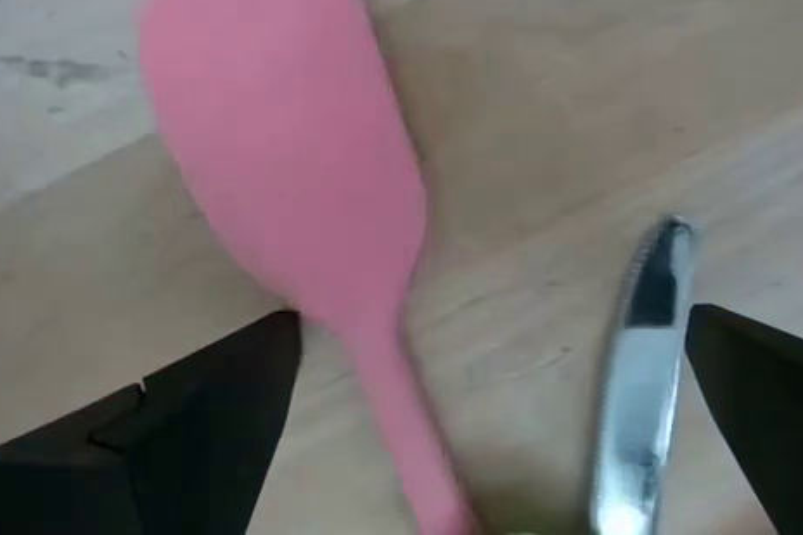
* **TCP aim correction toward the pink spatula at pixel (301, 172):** 33 mm left, 32 mm up.
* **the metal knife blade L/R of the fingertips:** Right.
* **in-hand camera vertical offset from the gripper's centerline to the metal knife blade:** 14 mm down.
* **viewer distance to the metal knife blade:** 117 mm.
